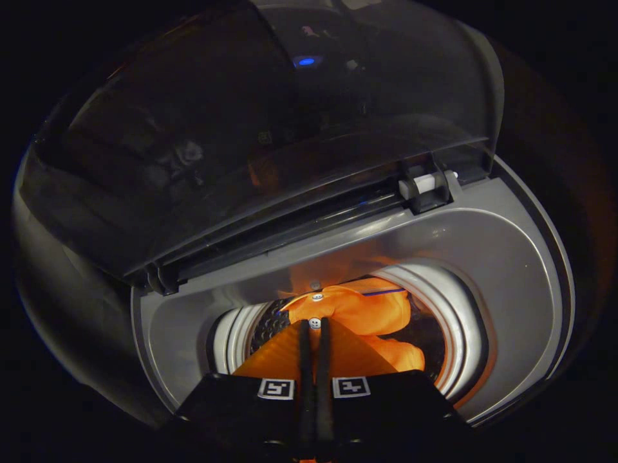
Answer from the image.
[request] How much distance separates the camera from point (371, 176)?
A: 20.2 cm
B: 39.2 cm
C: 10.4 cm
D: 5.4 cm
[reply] C
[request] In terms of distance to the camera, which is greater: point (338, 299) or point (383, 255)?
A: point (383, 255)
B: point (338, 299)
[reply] B
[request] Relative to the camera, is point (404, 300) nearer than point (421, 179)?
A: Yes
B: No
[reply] B
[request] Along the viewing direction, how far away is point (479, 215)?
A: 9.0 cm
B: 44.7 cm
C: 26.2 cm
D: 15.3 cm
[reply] A
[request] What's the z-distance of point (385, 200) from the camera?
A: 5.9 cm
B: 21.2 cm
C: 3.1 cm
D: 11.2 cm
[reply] D
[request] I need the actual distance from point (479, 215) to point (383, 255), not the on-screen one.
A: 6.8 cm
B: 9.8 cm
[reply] A
